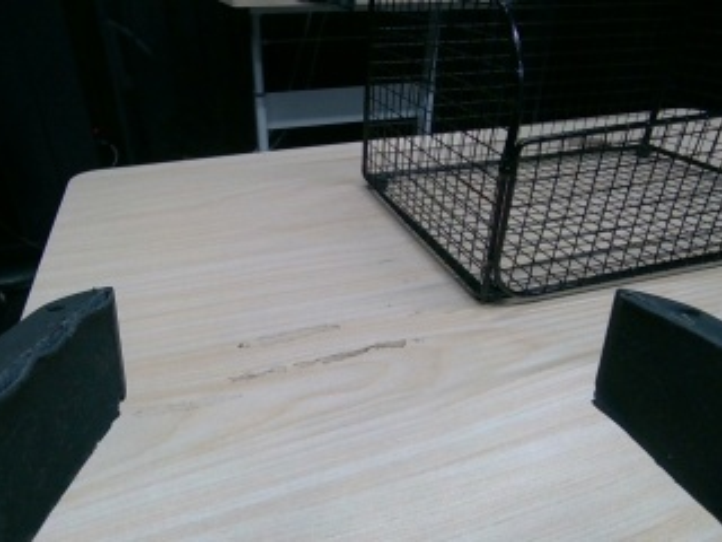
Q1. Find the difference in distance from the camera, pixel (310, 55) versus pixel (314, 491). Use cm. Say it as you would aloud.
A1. two hundred fifteen centimetres

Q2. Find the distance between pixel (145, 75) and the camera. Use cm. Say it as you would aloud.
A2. one hundred ninety-one centimetres

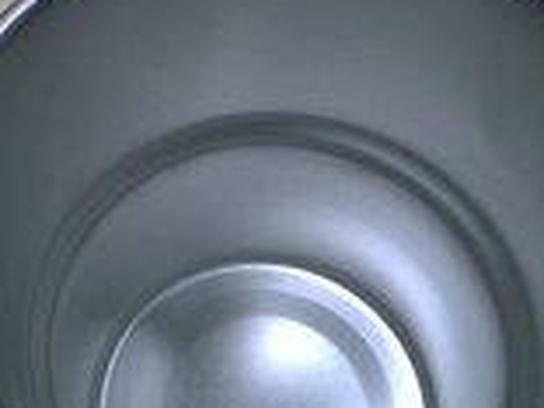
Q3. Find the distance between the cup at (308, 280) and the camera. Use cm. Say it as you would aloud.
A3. twelve centimetres

